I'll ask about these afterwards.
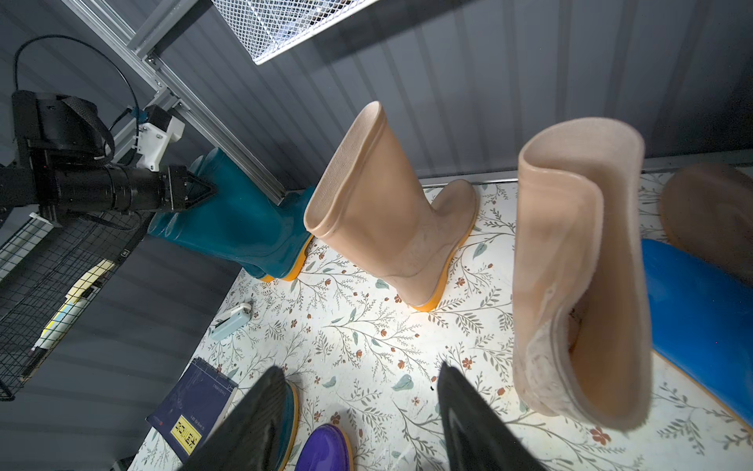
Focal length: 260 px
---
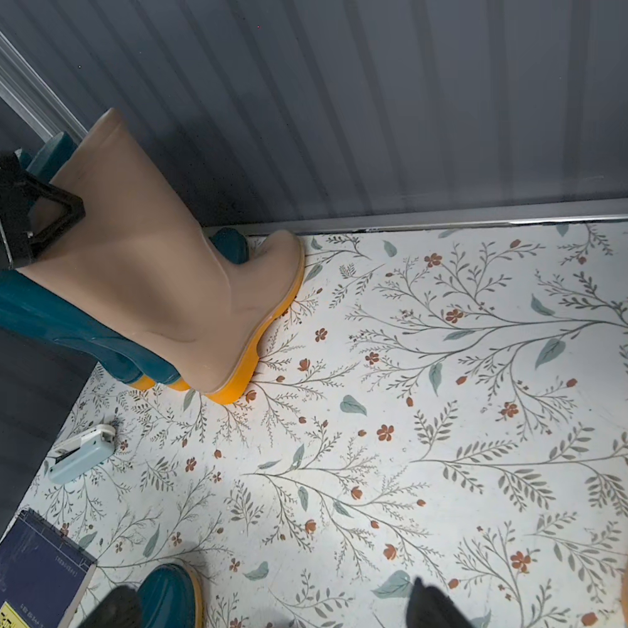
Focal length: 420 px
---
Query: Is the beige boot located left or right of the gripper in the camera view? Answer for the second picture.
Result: Left.
